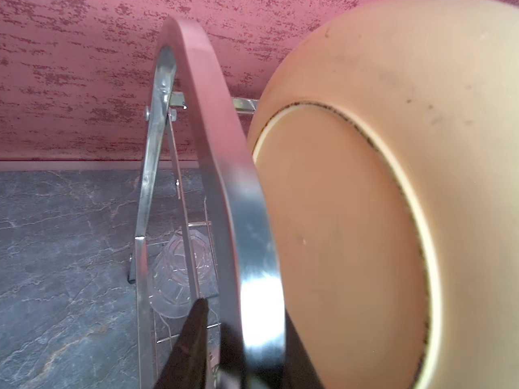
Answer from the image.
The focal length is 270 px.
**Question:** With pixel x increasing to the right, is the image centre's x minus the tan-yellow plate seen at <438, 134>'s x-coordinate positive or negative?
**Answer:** Negative

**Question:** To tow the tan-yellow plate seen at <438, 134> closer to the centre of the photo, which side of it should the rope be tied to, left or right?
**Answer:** Left

